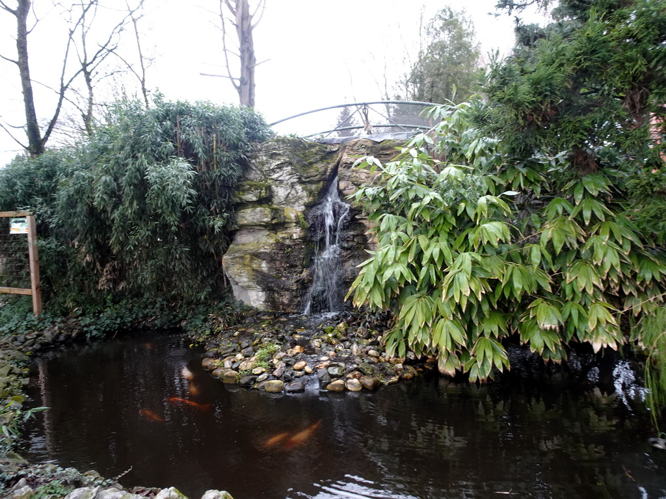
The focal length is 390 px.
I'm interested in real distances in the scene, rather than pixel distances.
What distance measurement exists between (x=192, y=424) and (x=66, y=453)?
3.38 ft

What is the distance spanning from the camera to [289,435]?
3523 mm

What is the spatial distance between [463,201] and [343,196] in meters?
3.40

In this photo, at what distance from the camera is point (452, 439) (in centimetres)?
336

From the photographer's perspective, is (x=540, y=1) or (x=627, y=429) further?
(x=540, y=1)

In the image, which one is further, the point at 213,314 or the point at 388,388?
the point at 213,314

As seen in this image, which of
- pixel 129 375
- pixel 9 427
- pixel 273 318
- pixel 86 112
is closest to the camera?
pixel 9 427

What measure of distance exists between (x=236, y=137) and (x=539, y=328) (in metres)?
5.63

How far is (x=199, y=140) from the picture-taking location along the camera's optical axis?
21.5 feet

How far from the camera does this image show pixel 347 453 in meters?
3.25

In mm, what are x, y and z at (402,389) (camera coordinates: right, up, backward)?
(787, -1577, -4344)

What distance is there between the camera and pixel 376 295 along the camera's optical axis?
4.19m

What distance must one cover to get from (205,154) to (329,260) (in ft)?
9.36

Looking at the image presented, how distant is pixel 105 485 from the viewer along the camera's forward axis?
264 centimetres

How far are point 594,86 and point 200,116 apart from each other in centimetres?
579

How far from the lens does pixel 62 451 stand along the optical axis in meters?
3.37

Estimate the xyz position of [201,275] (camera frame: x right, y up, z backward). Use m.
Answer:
(-2.38, -0.48, -7.01)

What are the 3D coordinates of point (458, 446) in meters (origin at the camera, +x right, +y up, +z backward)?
(1.06, -1.66, -3.25)

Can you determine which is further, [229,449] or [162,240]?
[162,240]

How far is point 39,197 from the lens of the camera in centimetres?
761

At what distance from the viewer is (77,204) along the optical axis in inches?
272

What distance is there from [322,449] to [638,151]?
3640 millimetres

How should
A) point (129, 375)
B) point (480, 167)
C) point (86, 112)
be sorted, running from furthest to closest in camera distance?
1. point (86, 112)
2. point (129, 375)
3. point (480, 167)
